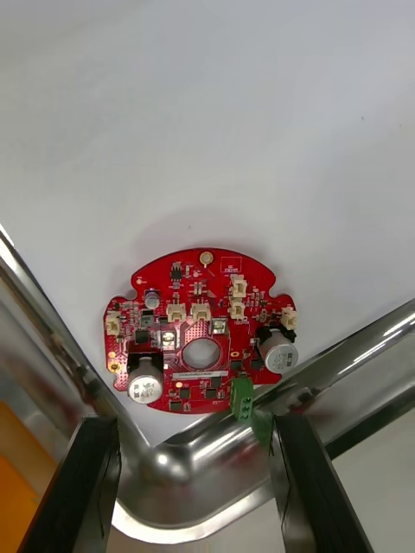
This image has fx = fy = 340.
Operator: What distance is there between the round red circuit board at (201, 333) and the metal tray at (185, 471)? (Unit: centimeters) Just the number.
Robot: 7.6
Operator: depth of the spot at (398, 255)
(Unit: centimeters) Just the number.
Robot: 17.6
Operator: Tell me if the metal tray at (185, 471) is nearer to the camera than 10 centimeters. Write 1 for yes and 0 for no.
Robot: 0
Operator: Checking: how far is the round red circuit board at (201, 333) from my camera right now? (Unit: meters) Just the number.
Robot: 0.161
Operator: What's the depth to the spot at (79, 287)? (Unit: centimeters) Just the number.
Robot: 16.0
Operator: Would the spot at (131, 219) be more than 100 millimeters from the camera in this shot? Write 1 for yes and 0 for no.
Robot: 1
